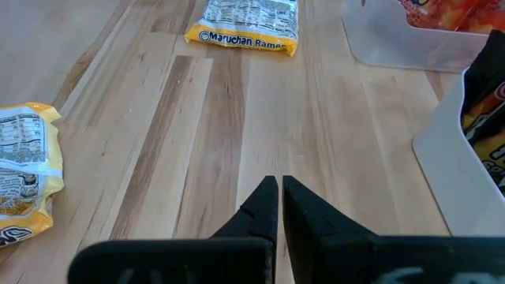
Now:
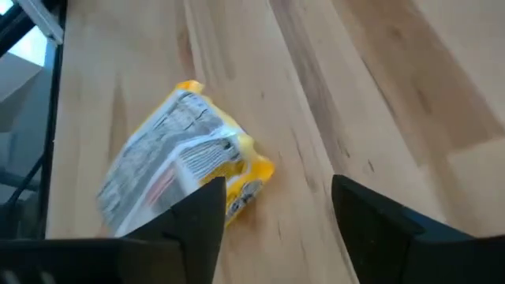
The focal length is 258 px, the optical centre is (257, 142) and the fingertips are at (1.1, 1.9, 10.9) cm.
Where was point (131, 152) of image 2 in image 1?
out of view
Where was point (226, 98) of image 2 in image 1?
[73, 138]
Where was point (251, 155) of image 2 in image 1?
[44, 201]
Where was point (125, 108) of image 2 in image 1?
out of view
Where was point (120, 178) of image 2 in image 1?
out of view
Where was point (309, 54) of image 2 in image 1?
[158, 145]
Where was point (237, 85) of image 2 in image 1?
[90, 134]
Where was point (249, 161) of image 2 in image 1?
[35, 207]
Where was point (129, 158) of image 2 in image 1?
out of view
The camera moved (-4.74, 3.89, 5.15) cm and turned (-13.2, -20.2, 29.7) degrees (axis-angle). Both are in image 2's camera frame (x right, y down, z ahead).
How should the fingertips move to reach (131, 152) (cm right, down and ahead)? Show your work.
Match in image 1: out of view, so can't triangulate
Estimated depth: about 20.7 cm
Right of the camera = (x - centre x) * depth / focal length = (131 - 257) * 20.7 / 258 = -10.1 cm
Down from the camera = (y - centre y) * depth / focal length = (152 - 142) * 20.7 / 258 = 0.8 cm
From the fingertips = (right, down, depth) - fingertips = (-10.1, 0.8, 20.7) - (1.1, 1.9, 10.9) = (-11.2, -1.1, 9.8) cm
Is that point where the fingertips would close? no
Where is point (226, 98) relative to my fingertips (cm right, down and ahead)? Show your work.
Match in image 1: (73, 138)
Lens distortion: small
Without the rotation = (73, 138) rotated by (13.2, 20.2, -29.7) degrees = (188, 142)
Shift in y = 142 - 98 = 44 px
Pixels from centre = 142 - 142 = 0 px
Depth = (focal length * move down - pixels from centre * move ahead) / shift = (258 * 3.89 - 0 * 5.15) / 44 = (1003.62 - 0) / 44 = 1003.62 / 44 = 22.8 cm
Right of the camera = (x - centre x) * depth / focal length = (226 - 257) * 22.8 / 258 = -2.7 cm
Down from the camera = (y - centre y) * depth / focal length = (98 - 142) * 22.8 / 258 = -3.9 cm
From the fingertips = (right, down, depth) - fingertips = (-2.7, -3.9, 22.8) - (1.1, 1.9, 10.9) = (-3.8, -5.8, 11.9) cm
Is that point where the fingertips would close? no
